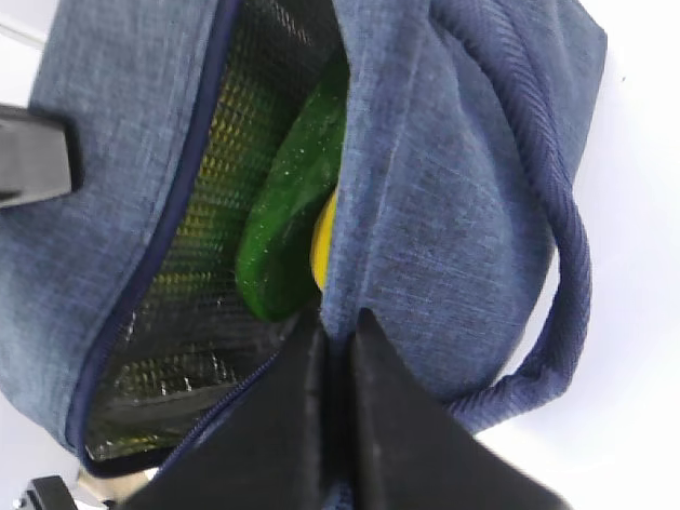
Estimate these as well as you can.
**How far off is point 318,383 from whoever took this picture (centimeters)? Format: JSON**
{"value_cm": 8.8}

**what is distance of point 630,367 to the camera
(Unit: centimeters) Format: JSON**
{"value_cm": 23.0}

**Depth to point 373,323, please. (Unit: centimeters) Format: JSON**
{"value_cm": 10.8}

